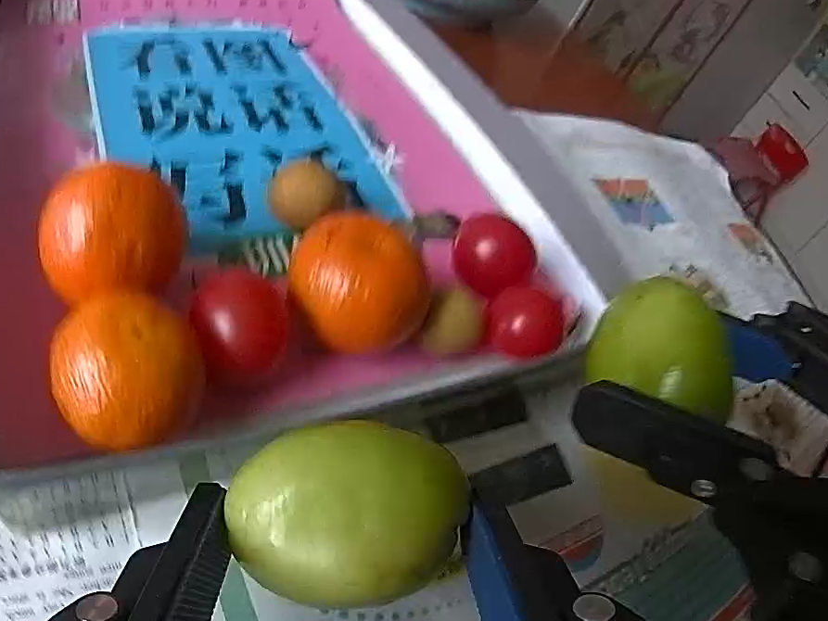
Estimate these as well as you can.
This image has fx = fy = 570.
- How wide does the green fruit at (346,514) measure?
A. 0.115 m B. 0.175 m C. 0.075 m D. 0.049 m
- D. 0.049 m
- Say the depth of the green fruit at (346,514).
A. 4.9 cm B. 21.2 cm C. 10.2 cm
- C. 10.2 cm
